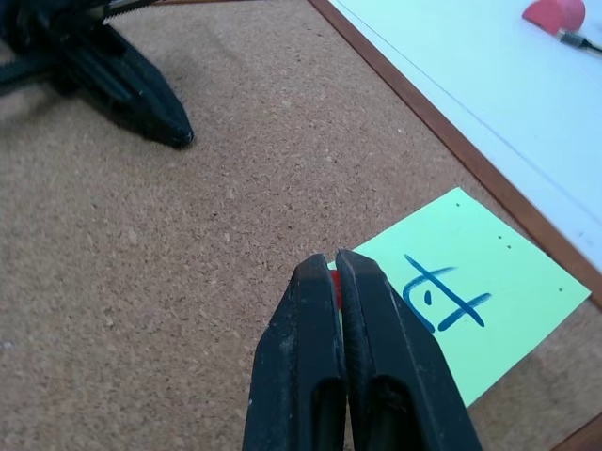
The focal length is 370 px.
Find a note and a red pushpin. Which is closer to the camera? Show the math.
Note: at (485, 291), depth ≈ 16.2 cm
Red pushpin: at (550, 14), depth ≈ 41.9 cm
Comparison: 16.2 < 41.9
Answer: note
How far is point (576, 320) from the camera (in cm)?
17.0
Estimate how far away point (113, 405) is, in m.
0.124
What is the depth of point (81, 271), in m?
0.149
